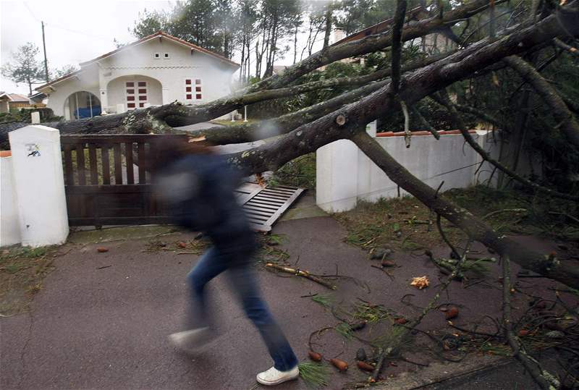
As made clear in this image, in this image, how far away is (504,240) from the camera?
11.5 ft

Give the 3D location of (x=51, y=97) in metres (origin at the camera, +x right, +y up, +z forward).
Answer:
(-11.89, 4.87, 22.08)

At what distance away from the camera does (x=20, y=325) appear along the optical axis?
371 cm

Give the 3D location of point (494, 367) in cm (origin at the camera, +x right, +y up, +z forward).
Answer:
(149, -125, 321)

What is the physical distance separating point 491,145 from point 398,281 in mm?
4816

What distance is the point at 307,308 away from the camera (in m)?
4.07

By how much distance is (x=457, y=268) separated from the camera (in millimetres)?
3426

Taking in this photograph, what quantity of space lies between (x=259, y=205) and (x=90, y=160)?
2572 mm

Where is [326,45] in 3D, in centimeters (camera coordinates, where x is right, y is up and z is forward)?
(48, 198, 585)

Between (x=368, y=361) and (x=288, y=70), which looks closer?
(x=368, y=361)

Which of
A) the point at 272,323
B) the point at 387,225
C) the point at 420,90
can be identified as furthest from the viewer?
the point at 387,225

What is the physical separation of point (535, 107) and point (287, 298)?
523 cm

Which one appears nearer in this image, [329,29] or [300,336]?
[300,336]

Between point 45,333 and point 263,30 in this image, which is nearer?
point 45,333

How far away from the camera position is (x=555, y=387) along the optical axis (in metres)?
2.62

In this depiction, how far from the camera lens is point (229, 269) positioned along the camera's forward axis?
281cm

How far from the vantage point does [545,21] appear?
9.91 ft

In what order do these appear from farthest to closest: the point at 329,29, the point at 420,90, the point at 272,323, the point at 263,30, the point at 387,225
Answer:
1. the point at 263,30
2. the point at 387,225
3. the point at 329,29
4. the point at 420,90
5. the point at 272,323

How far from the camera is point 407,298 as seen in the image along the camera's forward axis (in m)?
4.32

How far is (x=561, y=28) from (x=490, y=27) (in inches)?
34.9

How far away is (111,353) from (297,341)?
1.40 meters

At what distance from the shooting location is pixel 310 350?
3.40 metres

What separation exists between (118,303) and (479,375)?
10.1 feet
